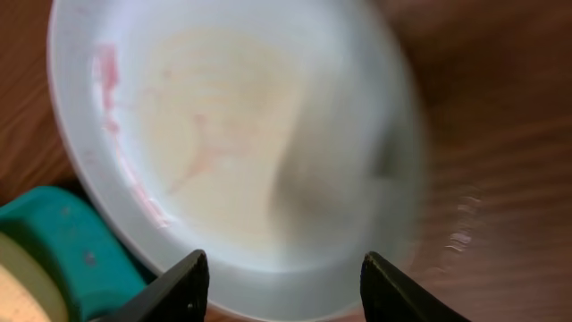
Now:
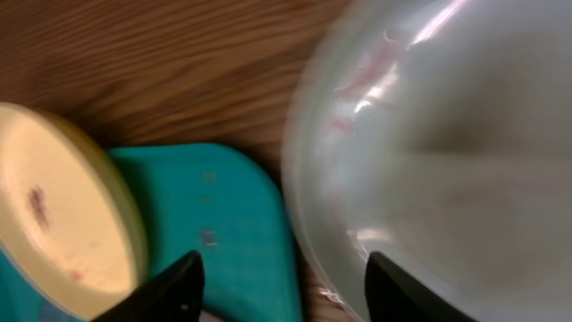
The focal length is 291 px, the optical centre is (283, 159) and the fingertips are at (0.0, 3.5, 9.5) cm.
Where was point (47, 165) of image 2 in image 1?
out of view
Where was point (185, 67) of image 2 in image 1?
[11, 132]
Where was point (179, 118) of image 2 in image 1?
[27, 173]
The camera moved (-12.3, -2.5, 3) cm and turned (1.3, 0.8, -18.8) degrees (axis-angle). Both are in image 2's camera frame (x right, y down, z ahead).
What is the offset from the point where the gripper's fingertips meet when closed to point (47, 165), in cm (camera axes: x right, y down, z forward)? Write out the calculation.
Same point in image 1: out of view, so can't triangulate
Depth ≈ 22.7 cm
Right of the camera ≈ -18.6 cm
Down from the camera ≈ 0.5 cm
From the fingertips = (right, down, depth) - fingertips = (-18.6, 0.5, 22.7) - (0.0, 3.5, 9.5) = (-18.6, -3.0, 13.2) cm
Would the fingertips close on that exact spot? no
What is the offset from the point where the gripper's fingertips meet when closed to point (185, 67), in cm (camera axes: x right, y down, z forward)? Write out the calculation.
Same point in image 1: (11, 132)
Lens distortion: small
Corrected for the turn = (11, 132) rotated by (-1.3, -0.8, 18.8) degrees = (27, 51)
Parallax in x = 27 - 185 = -158 px
Pixels from centre = 27 - 283 = -256 px
Depth = (focal length * move right - pixels from centre * move ahead) / parallax = (291 * (-12.3) - (-256) * 3) / (-158) = (-3579.3 - (-768)) / (-158) = -2811.3 / (-158) = 17.8 cm
Right of the camera = (x - centre x) * depth / focal length = (185 - 283) * 17.8 / 291 = -6.0 cm
Down from the camera = (y - centre y) * depth / focal length = (67 - 159) * 17.8 / 291 = -5.6 cm
From the fingertips = (right, down, depth) - fingertips = (-6.0, -5.6, 17.8) - (0.0, 3.5, 9.5) = (-6.0, -9.1, 8.3) cm
Would the fingertips close on that exact spot? no
